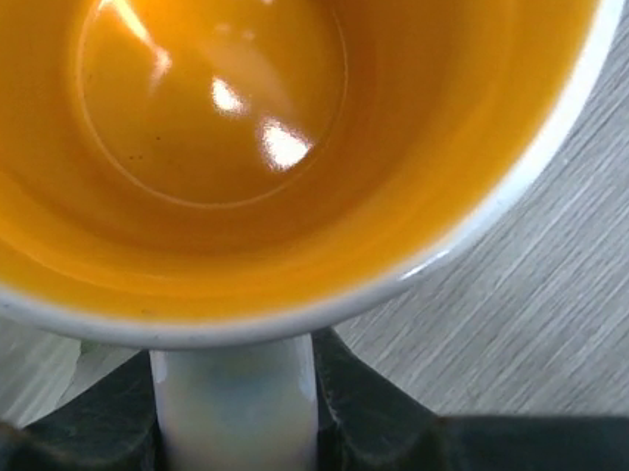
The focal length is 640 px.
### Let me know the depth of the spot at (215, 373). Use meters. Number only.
0.081

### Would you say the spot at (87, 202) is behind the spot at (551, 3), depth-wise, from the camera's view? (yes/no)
Yes.

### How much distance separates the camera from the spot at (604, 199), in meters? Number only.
0.199

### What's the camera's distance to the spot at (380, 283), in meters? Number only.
0.063

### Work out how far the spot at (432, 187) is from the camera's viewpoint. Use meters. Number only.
0.077

